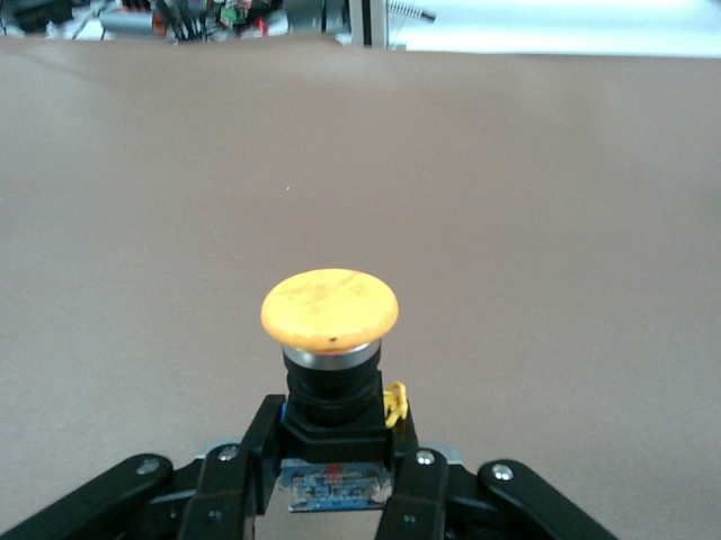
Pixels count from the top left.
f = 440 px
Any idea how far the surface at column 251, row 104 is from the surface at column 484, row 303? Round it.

Around 13 inches, point to point.

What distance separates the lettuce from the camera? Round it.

I don't see the lettuce anywhere in the frame.

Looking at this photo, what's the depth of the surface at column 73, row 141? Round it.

17 inches, roughly.

